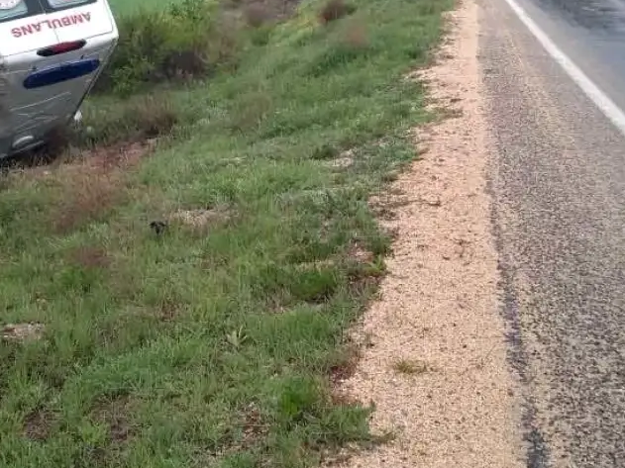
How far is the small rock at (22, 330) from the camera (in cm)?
529.3
